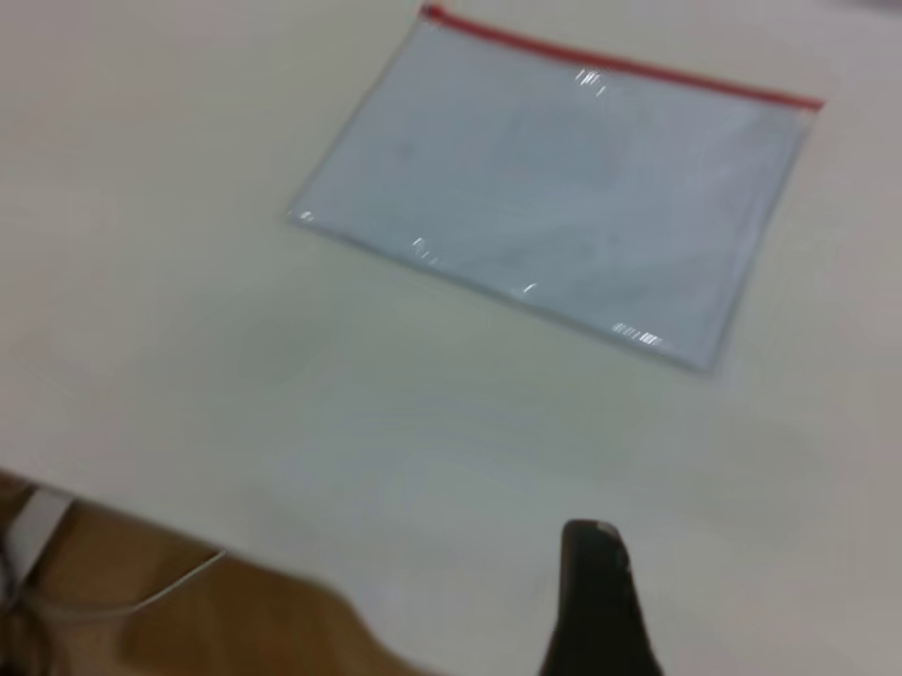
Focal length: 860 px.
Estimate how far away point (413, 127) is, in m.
0.65
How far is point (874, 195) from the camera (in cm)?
60.4
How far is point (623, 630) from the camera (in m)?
0.10
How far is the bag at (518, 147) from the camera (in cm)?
64.0
